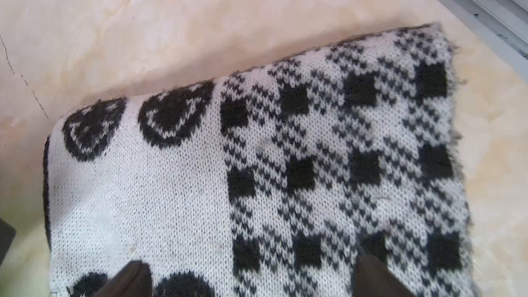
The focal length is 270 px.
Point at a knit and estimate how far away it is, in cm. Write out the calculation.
Pixel: (239, 180)
Opposite edges: (51, 253), (464, 192)
Span in the image = √((464 - 51)² + (253 - 192)²) = 417 px
Real span ≈ 30.9 cm
Depth = focal length · real span / span in the image = 270 · 30.9 / 417 = 20.0 cm
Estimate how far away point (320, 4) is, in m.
0.232
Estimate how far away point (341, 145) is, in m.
0.170
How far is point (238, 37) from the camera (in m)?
0.249
